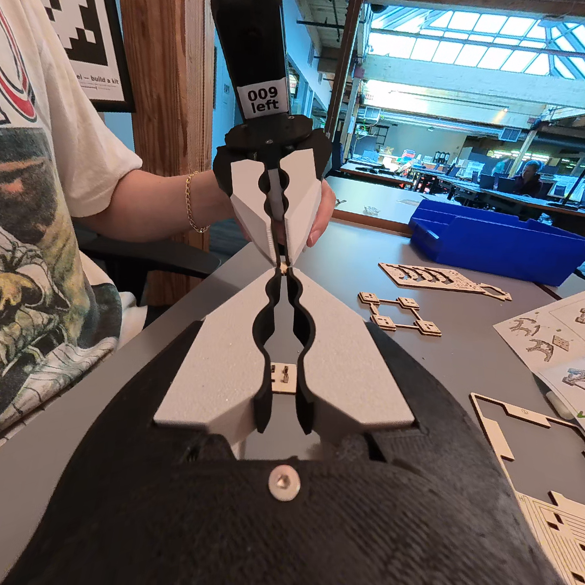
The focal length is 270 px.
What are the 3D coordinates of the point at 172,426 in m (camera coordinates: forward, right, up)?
(0.062, -0.028, -0.031)

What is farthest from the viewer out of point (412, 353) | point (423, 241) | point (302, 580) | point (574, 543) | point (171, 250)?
point (423, 241)

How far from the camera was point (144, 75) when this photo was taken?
708 millimetres

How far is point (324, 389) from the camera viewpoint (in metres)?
0.071

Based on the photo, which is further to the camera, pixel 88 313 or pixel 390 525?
pixel 88 313

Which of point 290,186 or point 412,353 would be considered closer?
point 290,186

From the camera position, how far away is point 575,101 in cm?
488.2

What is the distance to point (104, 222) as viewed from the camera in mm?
360

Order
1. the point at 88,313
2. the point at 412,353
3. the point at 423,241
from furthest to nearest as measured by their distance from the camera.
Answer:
the point at 423,241 → the point at 412,353 → the point at 88,313

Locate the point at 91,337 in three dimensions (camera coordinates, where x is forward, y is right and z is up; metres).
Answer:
(0.259, -0.196, -0.043)

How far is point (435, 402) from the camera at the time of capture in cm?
6.9

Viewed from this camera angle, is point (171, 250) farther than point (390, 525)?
Yes

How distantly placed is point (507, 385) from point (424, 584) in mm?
317

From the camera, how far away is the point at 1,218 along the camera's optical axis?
0.187 m

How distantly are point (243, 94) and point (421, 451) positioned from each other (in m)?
0.257

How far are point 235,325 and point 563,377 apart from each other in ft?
1.153

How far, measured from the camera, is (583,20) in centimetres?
348.7

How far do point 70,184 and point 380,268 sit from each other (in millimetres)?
472

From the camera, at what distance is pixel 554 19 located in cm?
357.5

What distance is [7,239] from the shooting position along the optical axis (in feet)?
0.632

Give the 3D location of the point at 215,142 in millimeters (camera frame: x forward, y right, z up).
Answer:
(4338, -1237, 2421)

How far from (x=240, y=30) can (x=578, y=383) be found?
406 millimetres

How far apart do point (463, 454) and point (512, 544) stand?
1.5cm
